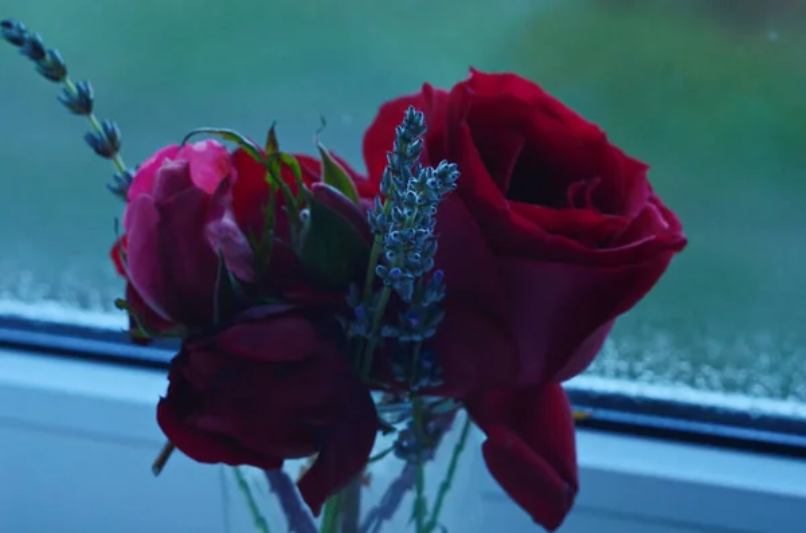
### Find the true width of the green leaf at (265, 161). Answer in centimetres. Digits only.
0.6

### Does the dark red rose at (531, 231) fit in 11 cm of space side to side? (yes/no)
Yes.

### What's the real length of the green leaf at (265, 161), longest dimension? Answer in centimetres. Digits only.
3.0

### How far back from the lens is the lavender sprig at (405, 251)? Answer in centimetres. Digits only.
30.0

### Distance from the lavender sprig at (405, 251) to the dark red rose at (531, 231)? Answer in centimetres. Digits only.
3.0

